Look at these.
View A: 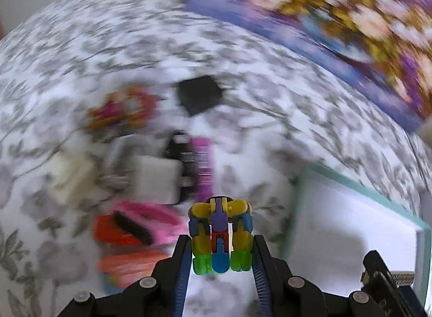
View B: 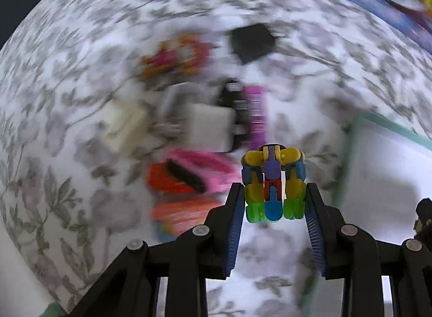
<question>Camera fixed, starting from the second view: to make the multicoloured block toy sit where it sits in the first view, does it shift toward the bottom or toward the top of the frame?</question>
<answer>Toward the bottom.</answer>
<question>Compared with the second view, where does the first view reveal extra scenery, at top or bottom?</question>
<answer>Top.</answer>
